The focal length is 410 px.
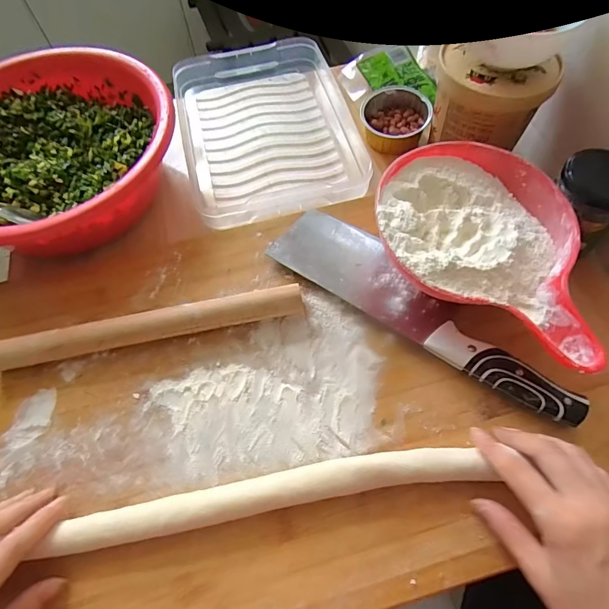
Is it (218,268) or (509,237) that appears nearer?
(509,237)

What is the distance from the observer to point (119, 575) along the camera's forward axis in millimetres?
291

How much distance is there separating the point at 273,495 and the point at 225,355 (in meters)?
0.123

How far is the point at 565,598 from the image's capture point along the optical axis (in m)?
0.234

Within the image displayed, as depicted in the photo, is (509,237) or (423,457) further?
(509,237)

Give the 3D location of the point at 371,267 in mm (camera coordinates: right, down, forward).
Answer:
(64, -36, 390)

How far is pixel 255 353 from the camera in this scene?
359mm

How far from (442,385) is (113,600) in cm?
28.9

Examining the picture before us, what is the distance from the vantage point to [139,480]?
0.314 m

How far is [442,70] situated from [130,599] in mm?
516

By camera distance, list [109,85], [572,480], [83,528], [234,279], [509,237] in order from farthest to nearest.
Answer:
[109,85], [234,279], [509,237], [83,528], [572,480]

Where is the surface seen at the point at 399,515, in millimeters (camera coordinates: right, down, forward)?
(69, 152, 295)

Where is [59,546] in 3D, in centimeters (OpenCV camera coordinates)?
(-16.8, 16.6, 28.0)

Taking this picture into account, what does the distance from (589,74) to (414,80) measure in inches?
7.88

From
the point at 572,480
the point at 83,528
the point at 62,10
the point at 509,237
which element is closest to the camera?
the point at 572,480

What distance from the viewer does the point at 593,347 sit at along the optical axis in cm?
29.4

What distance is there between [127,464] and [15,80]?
18.04 inches

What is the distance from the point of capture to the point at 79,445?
0.328 metres

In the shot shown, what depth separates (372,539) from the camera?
0.290 metres

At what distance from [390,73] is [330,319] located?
1.210ft

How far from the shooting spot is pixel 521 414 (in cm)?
32.8

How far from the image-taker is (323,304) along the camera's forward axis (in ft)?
1.241

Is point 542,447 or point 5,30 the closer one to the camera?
point 542,447
